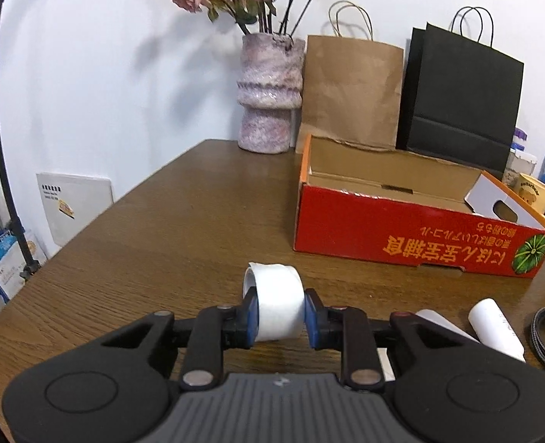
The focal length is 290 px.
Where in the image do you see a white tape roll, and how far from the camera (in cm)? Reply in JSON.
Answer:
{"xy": [275, 301], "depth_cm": 13.2}

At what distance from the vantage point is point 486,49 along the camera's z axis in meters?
0.375

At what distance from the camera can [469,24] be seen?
0.429 meters

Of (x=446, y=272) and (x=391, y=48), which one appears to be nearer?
(x=446, y=272)

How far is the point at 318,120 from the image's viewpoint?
22.25 inches

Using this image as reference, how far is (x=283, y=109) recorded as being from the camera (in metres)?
0.530

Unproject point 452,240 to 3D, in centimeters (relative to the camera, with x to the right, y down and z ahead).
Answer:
(17.6, 1.9, 24.2)

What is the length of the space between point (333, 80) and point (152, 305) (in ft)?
1.713

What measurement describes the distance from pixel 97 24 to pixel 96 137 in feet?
1.143

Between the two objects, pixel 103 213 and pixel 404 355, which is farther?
pixel 103 213

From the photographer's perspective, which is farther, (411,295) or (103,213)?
(103,213)

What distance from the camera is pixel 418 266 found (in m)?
0.266

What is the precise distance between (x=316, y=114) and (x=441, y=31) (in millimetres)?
323

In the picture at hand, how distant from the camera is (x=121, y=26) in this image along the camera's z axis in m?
0.558

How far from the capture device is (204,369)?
0.207 feet

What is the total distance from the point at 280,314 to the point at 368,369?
71mm

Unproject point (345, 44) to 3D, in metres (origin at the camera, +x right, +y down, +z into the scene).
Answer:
(0.144, -0.360, 0.488)

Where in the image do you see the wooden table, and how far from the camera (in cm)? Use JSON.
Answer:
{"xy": [150, 236], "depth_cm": 28.0}

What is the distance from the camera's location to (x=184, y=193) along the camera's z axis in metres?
0.377
